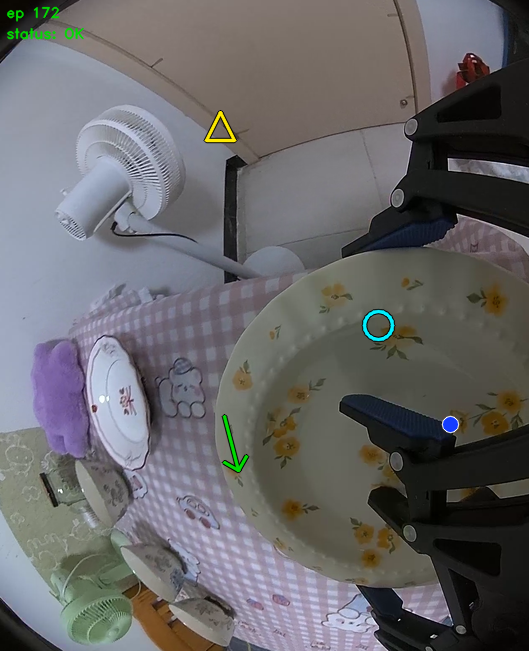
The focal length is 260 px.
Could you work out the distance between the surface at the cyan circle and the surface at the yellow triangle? about 109.0 centimetres
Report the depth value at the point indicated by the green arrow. about 12.7 centimetres
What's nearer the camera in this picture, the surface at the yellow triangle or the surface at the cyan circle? the surface at the cyan circle
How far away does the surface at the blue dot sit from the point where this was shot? about 10.0 centimetres
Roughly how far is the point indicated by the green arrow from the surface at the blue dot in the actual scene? about 11.7 centimetres
